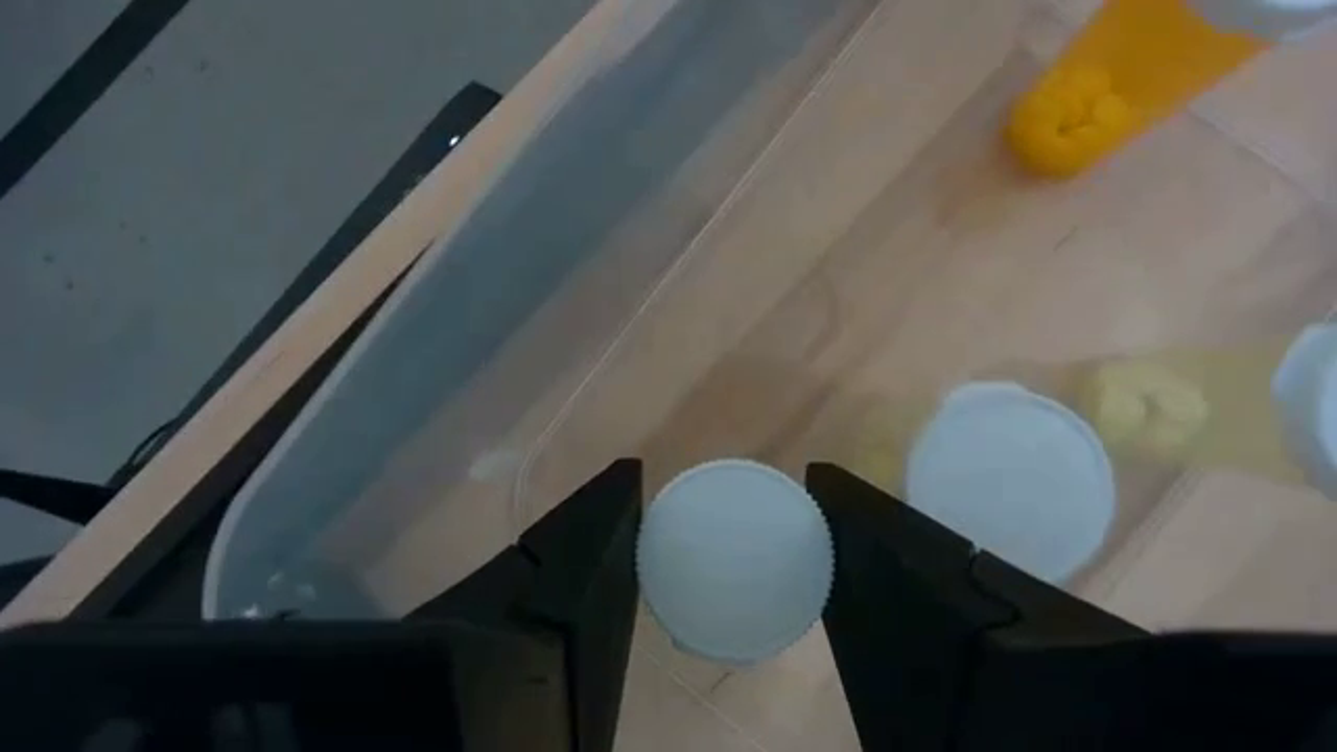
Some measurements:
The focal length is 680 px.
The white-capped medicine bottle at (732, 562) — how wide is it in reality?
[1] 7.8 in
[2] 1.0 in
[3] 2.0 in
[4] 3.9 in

2

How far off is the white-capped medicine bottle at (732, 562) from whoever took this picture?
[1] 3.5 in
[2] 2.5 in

1

